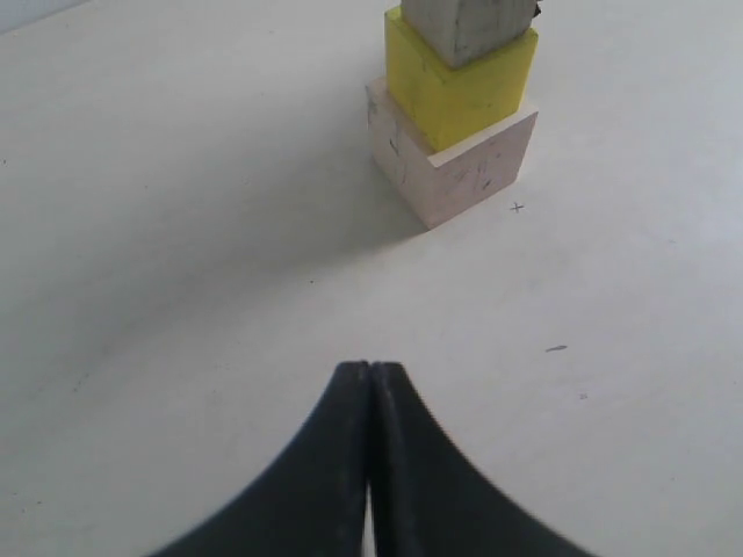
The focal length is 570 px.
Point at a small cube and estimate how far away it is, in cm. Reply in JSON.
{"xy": [445, 182], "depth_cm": 36.1}
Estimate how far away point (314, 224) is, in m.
0.42
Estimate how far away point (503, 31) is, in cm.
28.9
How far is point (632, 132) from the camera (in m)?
0.44
